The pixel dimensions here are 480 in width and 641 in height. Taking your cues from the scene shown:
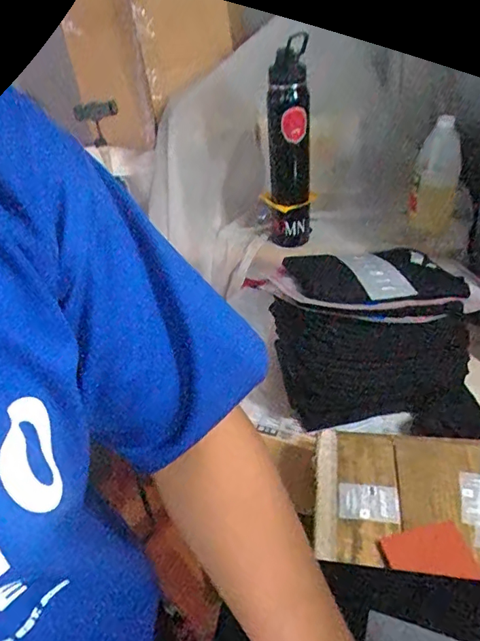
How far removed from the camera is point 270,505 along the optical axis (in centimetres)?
33.1

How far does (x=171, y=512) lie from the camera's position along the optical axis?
1.190ft

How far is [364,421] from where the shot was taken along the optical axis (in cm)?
85.4

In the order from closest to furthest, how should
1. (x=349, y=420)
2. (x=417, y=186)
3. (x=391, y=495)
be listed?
(x=391, y=495) → (x=349, y=420) → (x=417, y=186)

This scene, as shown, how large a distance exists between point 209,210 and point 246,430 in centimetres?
90.9

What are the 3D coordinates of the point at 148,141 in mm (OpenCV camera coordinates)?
(-232, -455, 1238)

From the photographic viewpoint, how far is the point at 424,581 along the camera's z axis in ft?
1.371

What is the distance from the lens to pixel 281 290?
829mm

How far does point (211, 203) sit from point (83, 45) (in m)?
0.585

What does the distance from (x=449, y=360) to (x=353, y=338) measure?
0.599ft

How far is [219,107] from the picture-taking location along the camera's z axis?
1046 millimetres

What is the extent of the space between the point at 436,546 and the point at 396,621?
21.9 cm

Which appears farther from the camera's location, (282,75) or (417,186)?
(417,186)

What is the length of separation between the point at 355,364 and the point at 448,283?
22.9cm

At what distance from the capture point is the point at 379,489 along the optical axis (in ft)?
2.132

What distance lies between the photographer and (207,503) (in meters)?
0.346

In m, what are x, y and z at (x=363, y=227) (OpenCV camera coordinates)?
(0.307, -0.231, 1.215)

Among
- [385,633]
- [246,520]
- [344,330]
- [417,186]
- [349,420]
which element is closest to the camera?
[246,520]

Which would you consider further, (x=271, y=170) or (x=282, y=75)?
(x=271, y=170)

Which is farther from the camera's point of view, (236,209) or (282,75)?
(236,209)

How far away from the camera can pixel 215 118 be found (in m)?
1.067

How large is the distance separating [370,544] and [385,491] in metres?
0.076

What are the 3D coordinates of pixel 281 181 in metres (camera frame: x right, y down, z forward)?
(0.089, -0.299, 1.050)
